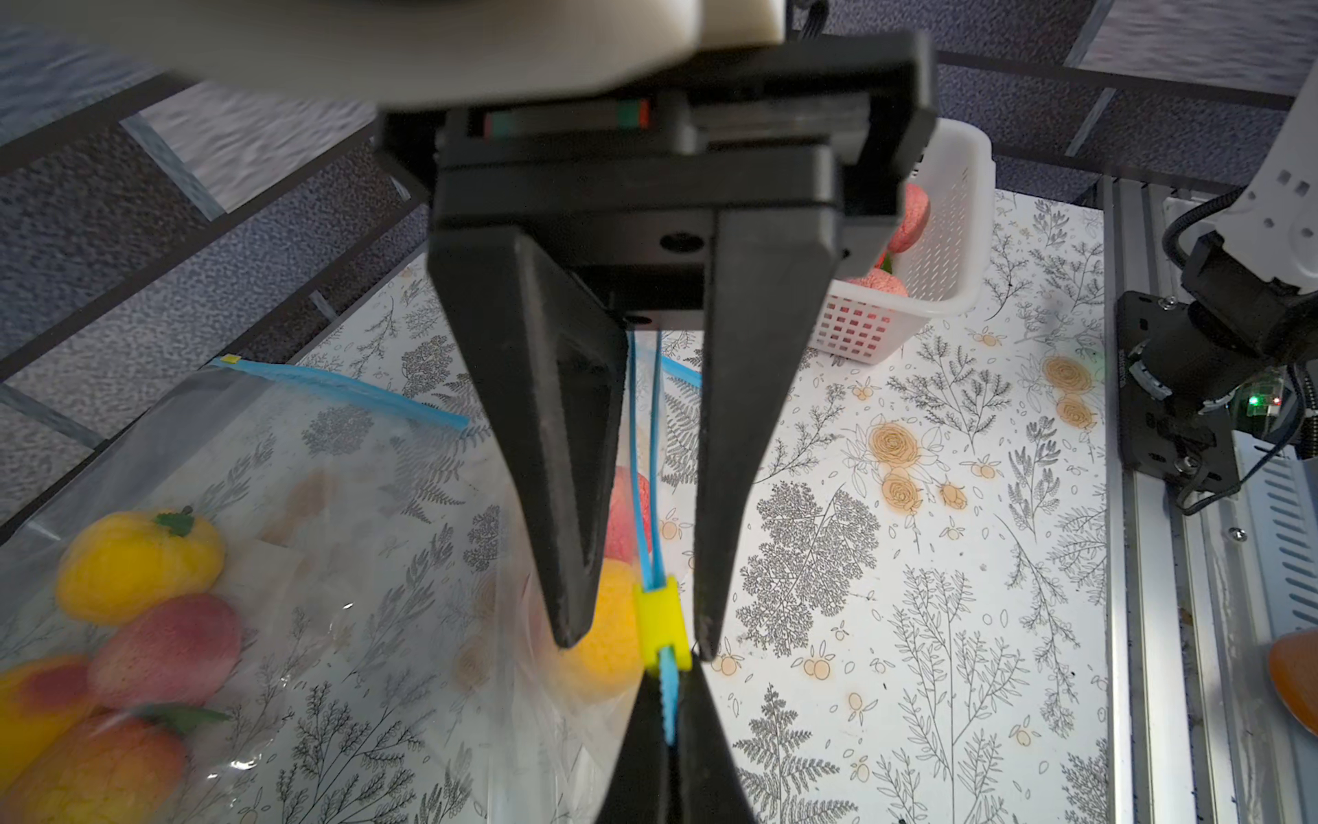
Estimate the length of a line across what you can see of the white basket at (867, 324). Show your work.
Real size ≈ 20.2 cm
Opposite edges: (859, 360), (991, 158)
Size in the image = sqrt((991 - 859)^2 + (360 - 158)^2) = 241 px
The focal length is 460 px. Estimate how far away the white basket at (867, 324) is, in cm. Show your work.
Depth = focal length * real size / size in the image = 460 * 20.2 / 241 = 38.6 cm
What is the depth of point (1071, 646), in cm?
29.7
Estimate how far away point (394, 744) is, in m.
0.287
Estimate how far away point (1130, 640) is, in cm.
29.8
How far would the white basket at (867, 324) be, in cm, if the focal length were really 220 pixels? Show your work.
Depth = focal length * real size / size in the image = 220 * 20.2 / 241 = 18.4 cm
